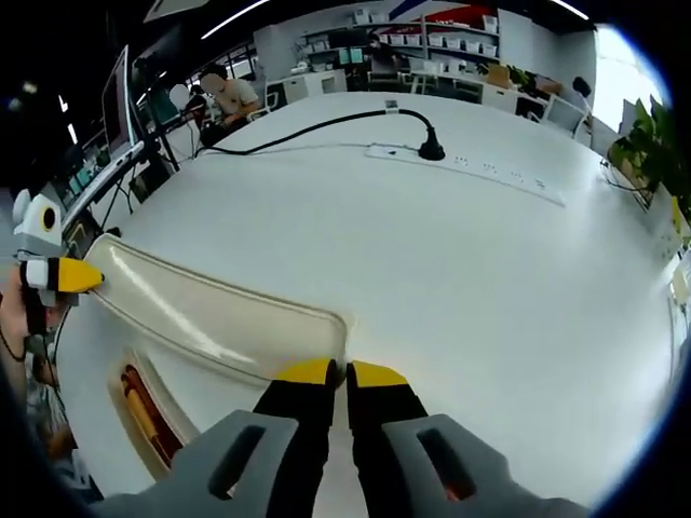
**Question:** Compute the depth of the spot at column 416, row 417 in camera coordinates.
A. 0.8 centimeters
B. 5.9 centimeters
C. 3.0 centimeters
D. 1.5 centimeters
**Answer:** B

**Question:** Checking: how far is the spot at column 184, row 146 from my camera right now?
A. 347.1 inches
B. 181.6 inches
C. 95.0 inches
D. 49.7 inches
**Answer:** D

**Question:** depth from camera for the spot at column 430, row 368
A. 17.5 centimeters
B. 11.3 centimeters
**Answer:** B

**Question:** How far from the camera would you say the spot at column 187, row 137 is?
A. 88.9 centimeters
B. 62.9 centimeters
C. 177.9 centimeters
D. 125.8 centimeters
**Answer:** D

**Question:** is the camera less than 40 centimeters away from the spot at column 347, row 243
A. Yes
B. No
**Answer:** A

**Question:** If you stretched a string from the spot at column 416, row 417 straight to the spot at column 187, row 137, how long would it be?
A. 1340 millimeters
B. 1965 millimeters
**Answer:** B

